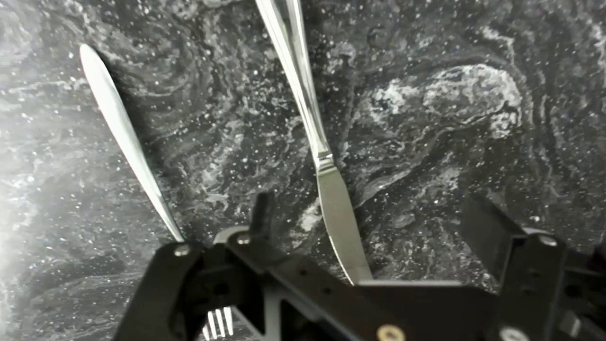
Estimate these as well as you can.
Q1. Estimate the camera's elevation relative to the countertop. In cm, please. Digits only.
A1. 19.9

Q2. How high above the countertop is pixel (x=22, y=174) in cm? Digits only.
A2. 0.0

